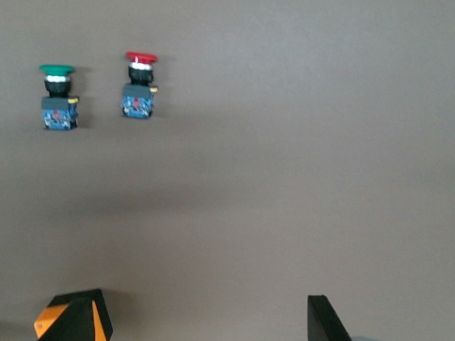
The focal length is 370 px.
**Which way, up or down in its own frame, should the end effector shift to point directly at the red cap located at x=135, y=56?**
Up

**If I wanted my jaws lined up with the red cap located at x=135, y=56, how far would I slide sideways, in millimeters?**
Left 93 mm

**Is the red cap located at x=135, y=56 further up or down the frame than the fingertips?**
Up

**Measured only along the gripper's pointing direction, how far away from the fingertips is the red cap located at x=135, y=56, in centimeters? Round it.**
29 cm

